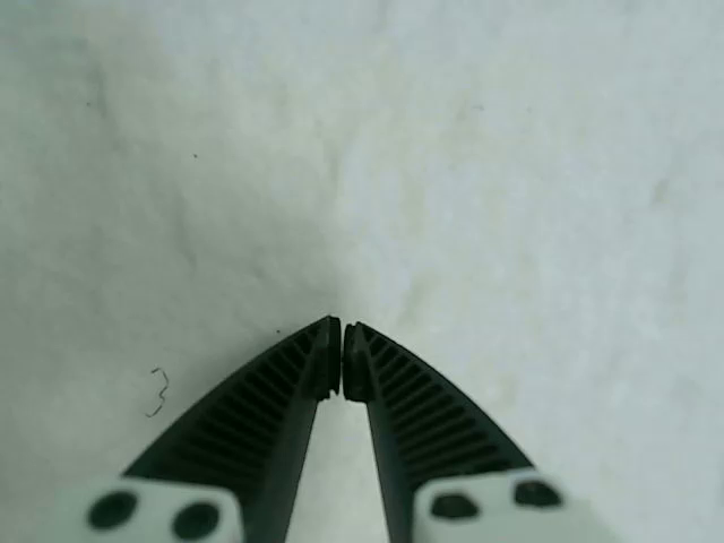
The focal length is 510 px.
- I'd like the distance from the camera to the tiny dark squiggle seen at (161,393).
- 13.5 centimeters from the camera.
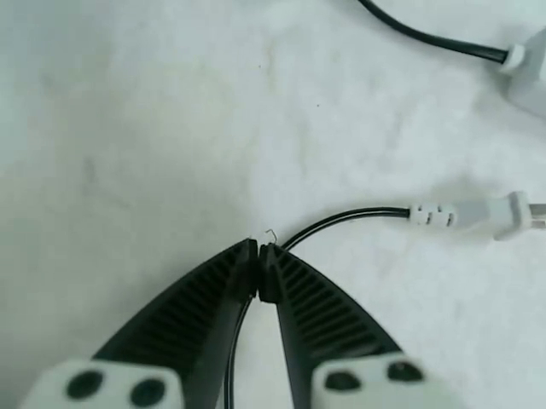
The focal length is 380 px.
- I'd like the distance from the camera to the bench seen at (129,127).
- 15.3 centimeters from the camera.
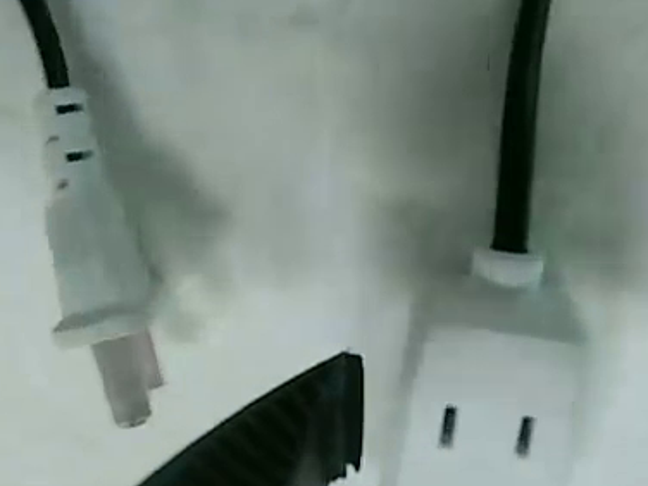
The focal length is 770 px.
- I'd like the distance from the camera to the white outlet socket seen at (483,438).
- 12.9 centimeters from the camera.
